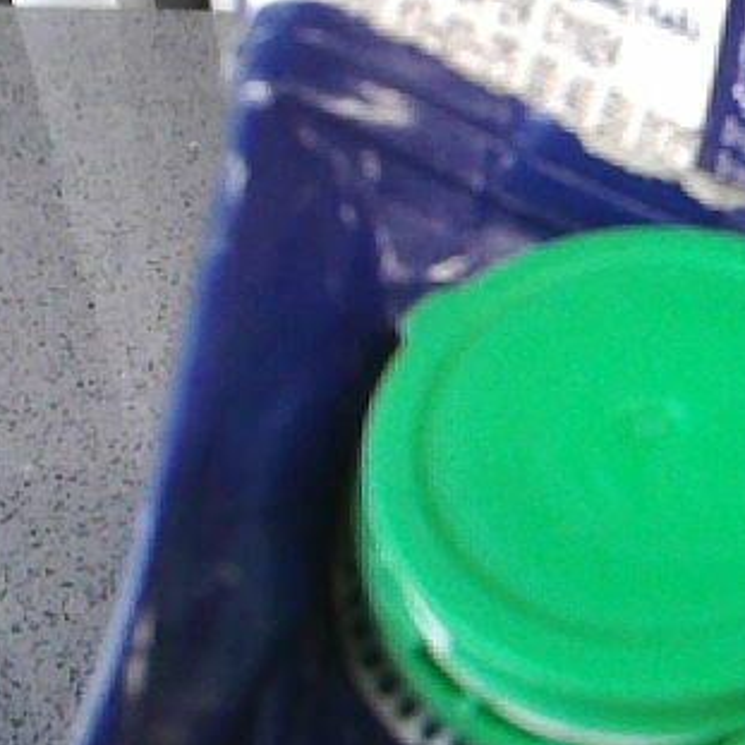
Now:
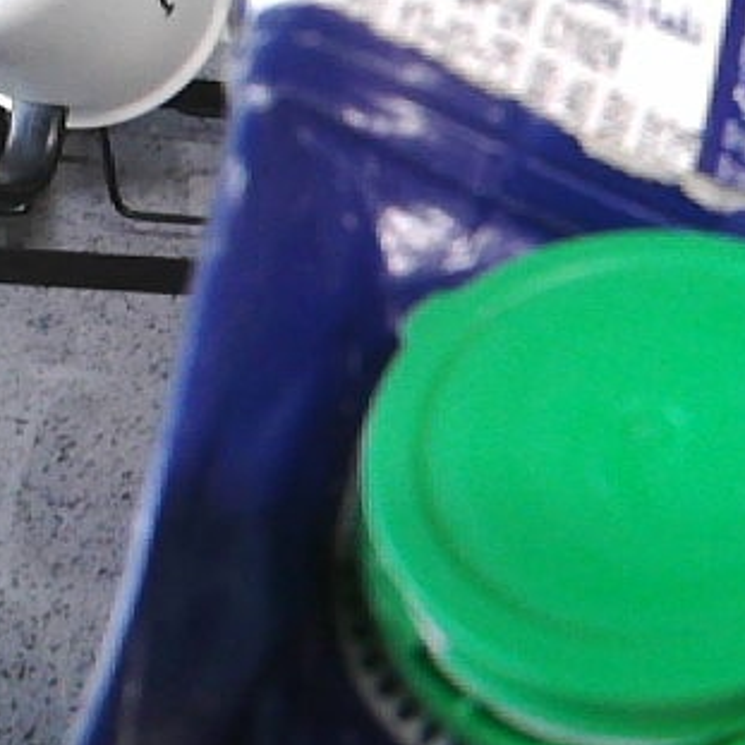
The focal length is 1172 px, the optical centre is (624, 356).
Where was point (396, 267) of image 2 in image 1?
moved
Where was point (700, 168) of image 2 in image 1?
moved
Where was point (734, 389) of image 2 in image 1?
moved
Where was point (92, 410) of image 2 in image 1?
hidden
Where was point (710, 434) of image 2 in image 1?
moved
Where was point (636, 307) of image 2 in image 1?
moved
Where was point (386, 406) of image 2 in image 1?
moved
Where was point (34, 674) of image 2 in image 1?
out of view
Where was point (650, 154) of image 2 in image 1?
moved
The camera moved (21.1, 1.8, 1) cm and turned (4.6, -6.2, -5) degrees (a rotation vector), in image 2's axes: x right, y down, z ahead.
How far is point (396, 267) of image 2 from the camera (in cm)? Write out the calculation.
Same point in image 1: it moved, so can't triangulate
Depth ≈ 7.8 cm
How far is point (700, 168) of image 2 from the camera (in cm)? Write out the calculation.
Same point in image 1: it moved, so can't triangulate
Depth ≈ 8.3 cm
